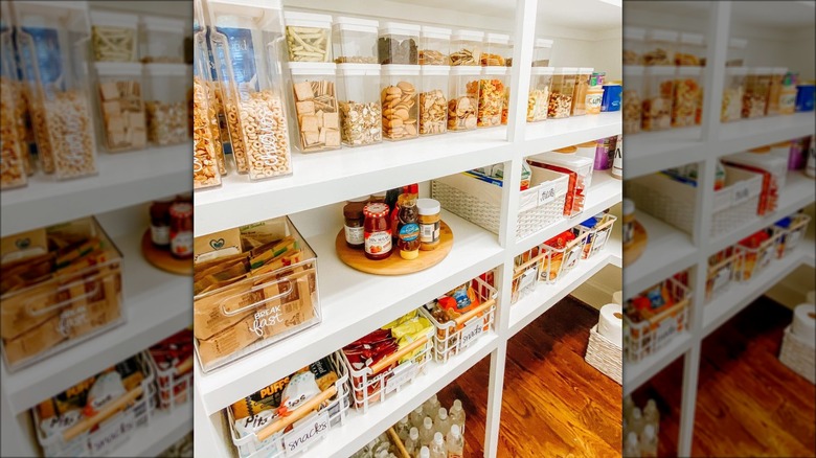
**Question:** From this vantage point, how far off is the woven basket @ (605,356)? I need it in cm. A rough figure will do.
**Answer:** 184 centimetres.

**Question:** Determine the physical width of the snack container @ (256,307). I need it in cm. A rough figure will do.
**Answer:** 26 centimetres.

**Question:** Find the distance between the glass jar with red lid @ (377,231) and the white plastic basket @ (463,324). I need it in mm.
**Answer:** 341 millimetres.

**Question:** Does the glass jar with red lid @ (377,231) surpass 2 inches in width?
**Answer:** Yes.

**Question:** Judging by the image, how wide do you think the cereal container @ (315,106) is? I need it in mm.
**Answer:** 82 millimetres.

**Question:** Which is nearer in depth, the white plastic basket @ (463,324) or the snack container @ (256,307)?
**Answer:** The snack container.

